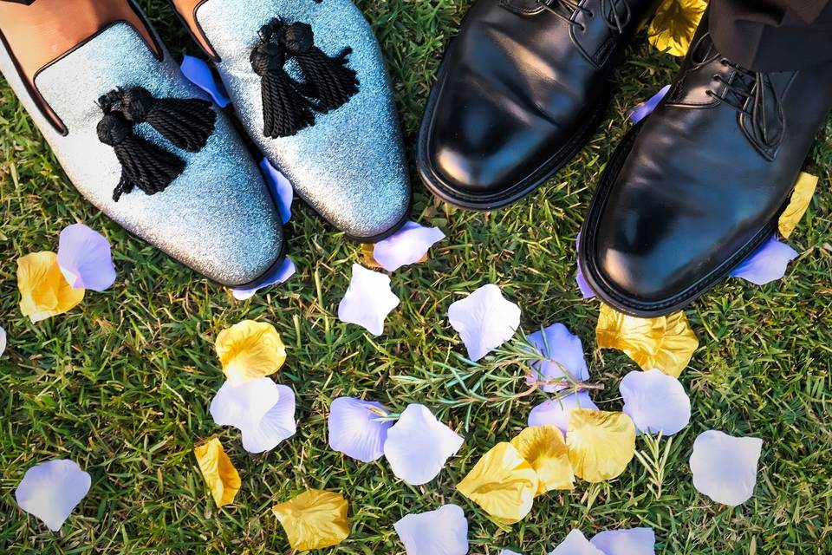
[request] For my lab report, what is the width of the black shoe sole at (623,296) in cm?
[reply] About 12.4 centimetres.
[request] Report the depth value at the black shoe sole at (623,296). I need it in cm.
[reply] Its depth is about 58.3 centimetres.
